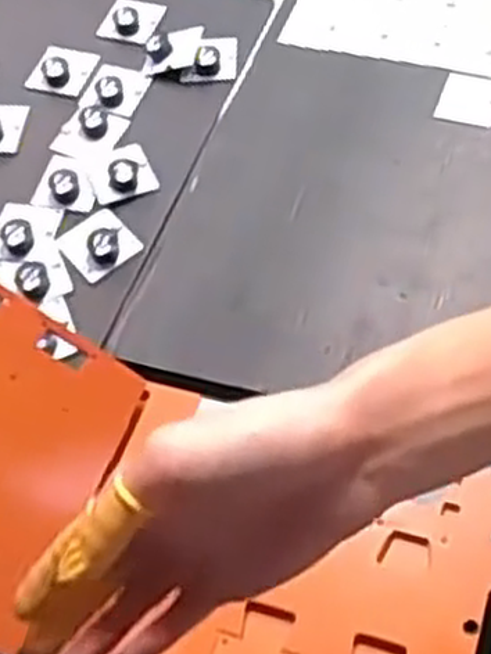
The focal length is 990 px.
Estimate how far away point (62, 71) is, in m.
0.806
